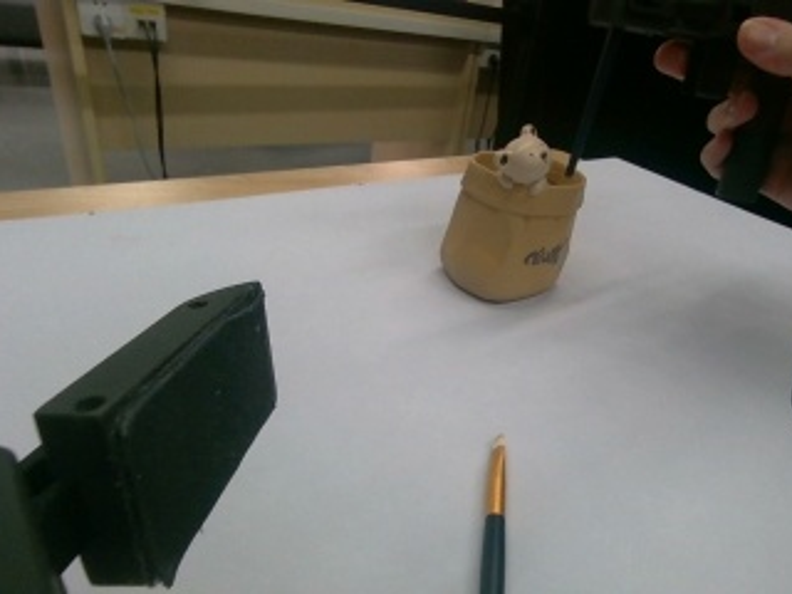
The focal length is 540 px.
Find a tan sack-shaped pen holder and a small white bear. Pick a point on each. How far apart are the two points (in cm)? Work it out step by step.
Tan sack-shaped pen holder: at (506, 246), depth ≈ 31.8 cm
Small white bear: at (523, 159), depth ≈ 28.9 cm
Difference in the image plane ≈ 4.5 cm
Depth difference = 31.8 − 28.9 = 2.9 cm
Distance = √(difference in the image plane² + depth difference²) = √(4.5² + 2.9²) = 5.4 cm
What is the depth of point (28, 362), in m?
0.225
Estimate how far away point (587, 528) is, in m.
0.204
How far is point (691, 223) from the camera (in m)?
0.537
